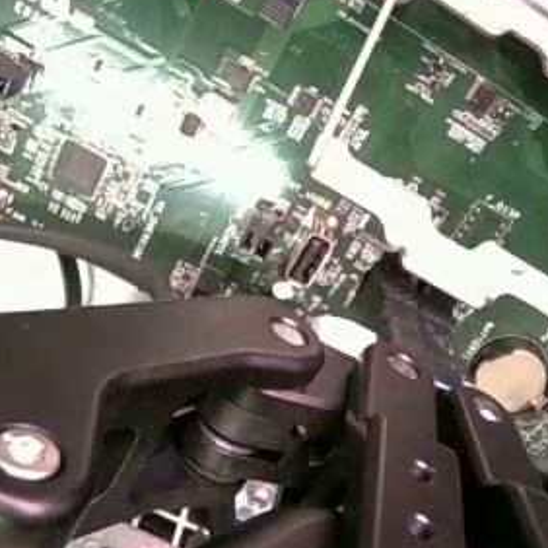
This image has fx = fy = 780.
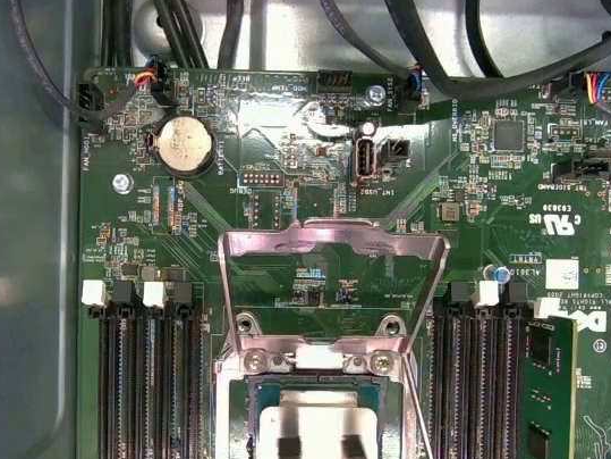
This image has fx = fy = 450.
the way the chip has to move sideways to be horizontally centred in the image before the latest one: right.
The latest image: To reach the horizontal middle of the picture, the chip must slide left.
